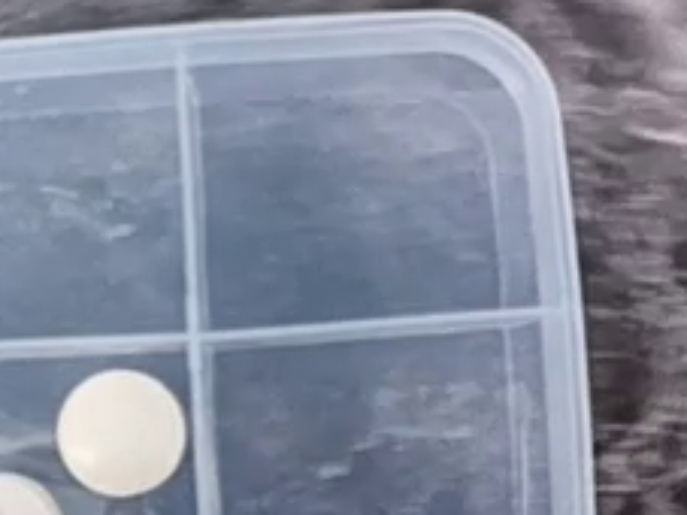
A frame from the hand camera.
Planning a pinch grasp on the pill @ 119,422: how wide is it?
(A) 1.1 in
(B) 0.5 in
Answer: B
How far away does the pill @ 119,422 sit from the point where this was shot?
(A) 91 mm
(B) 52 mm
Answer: A
